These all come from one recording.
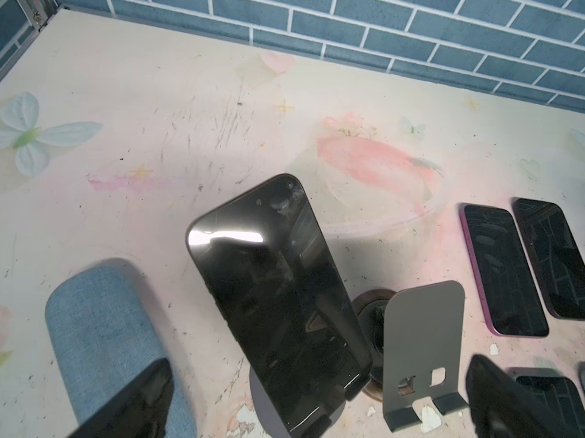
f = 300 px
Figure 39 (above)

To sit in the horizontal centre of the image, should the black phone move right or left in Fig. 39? left
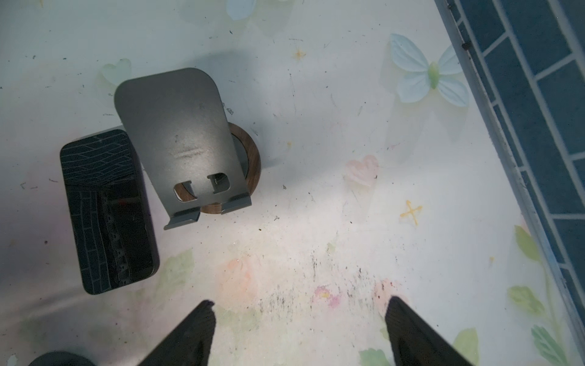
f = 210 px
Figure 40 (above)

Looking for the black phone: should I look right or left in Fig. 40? left
